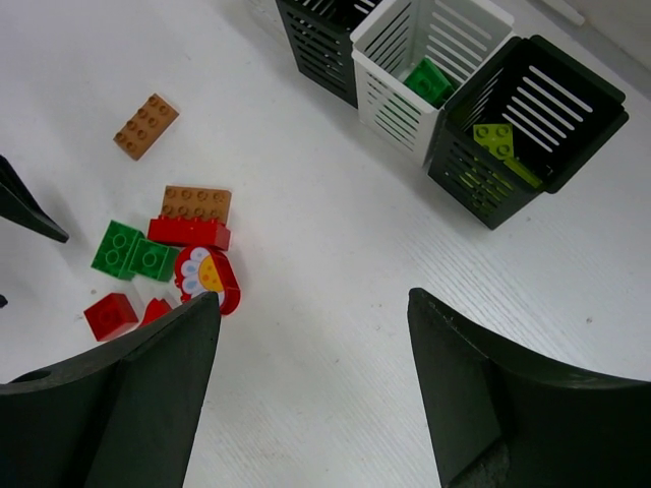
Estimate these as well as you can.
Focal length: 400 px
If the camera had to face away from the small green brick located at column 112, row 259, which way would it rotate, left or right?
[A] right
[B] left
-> A
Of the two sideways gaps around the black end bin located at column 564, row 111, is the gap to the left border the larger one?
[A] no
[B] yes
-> B
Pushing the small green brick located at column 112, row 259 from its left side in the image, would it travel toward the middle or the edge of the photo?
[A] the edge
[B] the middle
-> B
